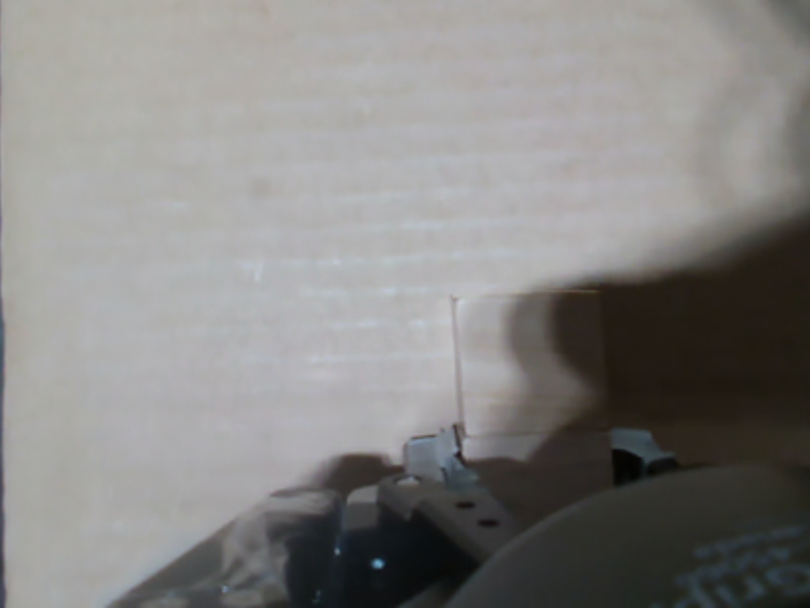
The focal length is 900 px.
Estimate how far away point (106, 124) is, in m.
0.231
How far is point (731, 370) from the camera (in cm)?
21.7
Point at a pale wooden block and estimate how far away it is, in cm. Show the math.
Position in the image: (527, 336)
Edge pixels: (457, 369), (601, 359)
Size in pixels = √((601 − 457)² + (369 − 359)²) = 144 px
Physical size ≈ 3.4 cm
Distance = focal length × physical size ÷ size in pixels = 900 × 3.4 ÷ 144 = 21.2 cm
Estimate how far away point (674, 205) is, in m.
0.221
